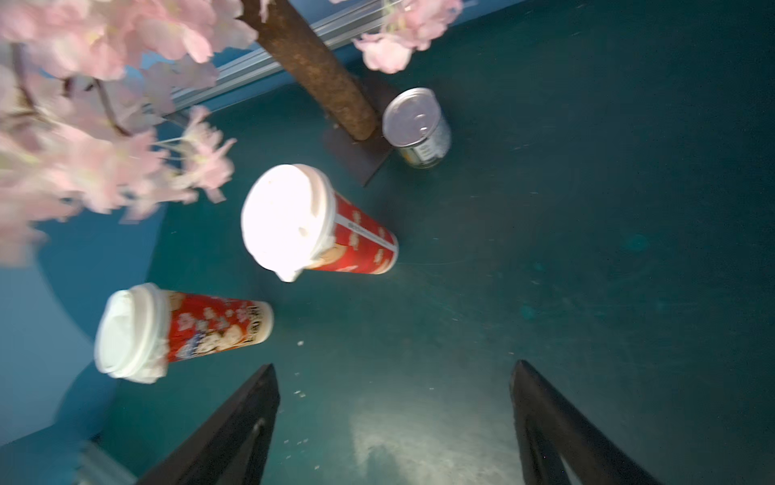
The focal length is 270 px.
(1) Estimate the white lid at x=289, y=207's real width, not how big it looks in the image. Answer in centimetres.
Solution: Around 9.6 cm
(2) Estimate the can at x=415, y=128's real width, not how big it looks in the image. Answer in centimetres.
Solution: Around 7.0 cm
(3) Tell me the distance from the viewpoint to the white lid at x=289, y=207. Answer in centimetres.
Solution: Around 23.9 cm
